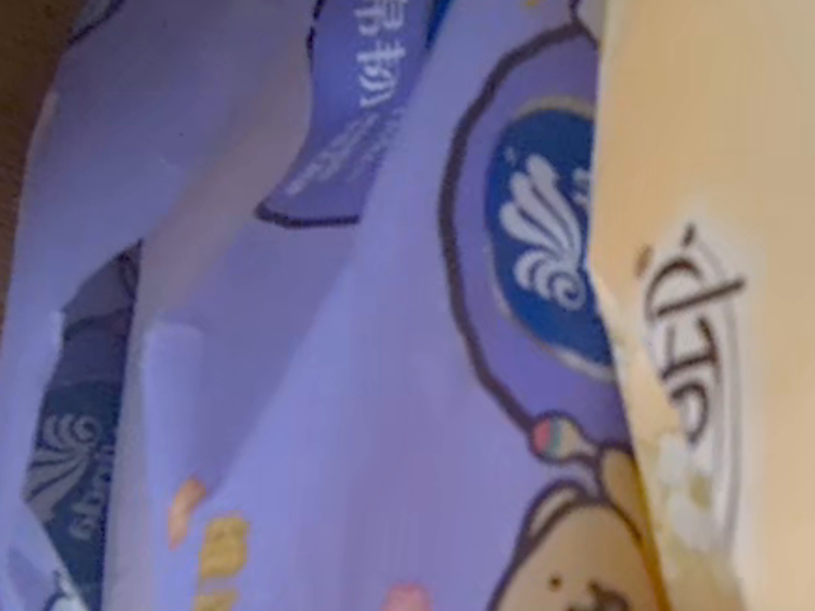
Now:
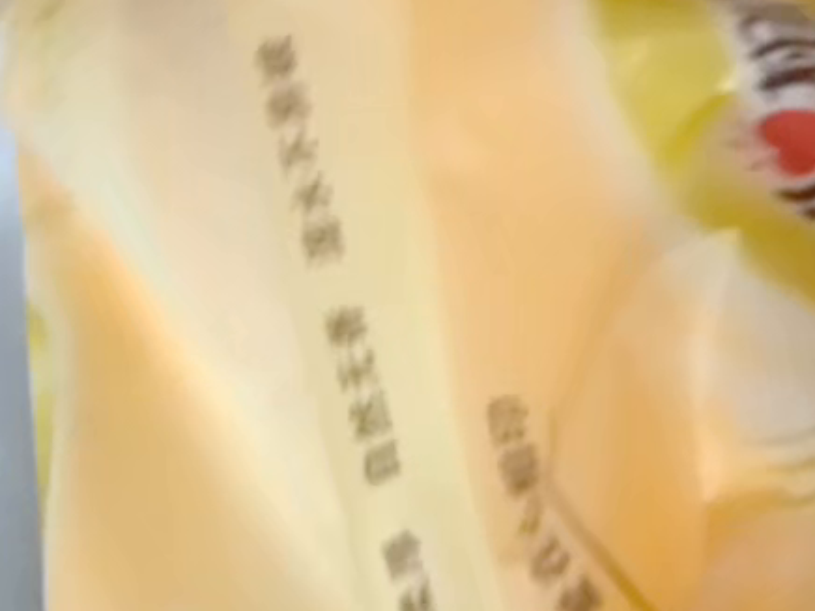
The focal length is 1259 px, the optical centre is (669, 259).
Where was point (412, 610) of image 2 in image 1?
moved
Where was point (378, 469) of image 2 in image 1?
moved
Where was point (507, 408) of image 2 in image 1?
moved
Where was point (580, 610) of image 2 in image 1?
moved
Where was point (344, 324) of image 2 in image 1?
moved
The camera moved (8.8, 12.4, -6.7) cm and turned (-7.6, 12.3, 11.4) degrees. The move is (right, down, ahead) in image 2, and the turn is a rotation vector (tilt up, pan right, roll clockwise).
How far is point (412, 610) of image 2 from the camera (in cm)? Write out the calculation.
In image 1: it moved, so can't triangulate
Depth ~ 9.3 cm
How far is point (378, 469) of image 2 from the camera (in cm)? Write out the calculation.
In image 1: it moved, so can't triangulate
Depth ~ 9.6 cm
